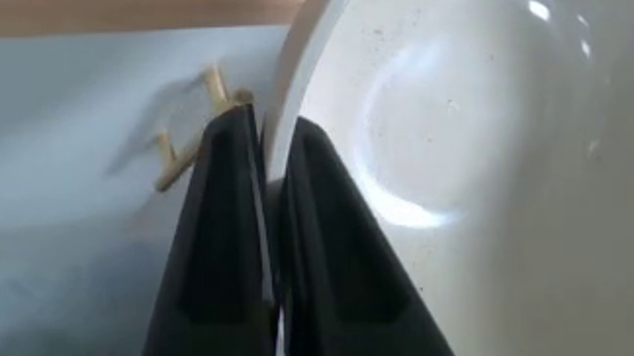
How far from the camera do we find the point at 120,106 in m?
0.316

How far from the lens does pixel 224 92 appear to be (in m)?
0.331

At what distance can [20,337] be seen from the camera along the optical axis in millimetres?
846

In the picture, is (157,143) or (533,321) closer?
(533,321)

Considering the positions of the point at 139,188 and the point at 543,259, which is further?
the point at 139,188

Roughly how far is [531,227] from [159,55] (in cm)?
16.6

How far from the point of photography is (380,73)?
0.149 meters

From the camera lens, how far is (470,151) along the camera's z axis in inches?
6.74

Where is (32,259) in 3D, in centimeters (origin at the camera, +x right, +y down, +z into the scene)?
(-31.8, 9.1, 67.7)

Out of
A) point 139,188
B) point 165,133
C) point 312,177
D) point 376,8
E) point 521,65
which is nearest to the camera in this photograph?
point 312,177

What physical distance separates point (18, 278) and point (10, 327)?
69 millimetres

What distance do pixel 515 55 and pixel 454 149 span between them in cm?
2.7

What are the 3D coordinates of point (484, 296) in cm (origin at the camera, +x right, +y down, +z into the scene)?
(4.2, 3.1, 17.5)

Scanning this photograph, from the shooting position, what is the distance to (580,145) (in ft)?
0.580

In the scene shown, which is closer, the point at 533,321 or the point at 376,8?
the point at 376,8

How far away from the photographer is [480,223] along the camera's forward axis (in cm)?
17.8

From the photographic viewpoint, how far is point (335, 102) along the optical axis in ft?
0.467

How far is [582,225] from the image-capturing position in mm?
177

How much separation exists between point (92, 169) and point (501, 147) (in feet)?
1.015

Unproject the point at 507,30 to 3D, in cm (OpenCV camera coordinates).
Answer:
(4.5, -3.6, 16.0)

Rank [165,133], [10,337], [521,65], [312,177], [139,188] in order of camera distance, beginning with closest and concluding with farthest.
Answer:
1. [312,177]
2. [521,65]
3. [165,133]
4. [139,188]
5. [10,337]

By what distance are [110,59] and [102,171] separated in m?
0.189
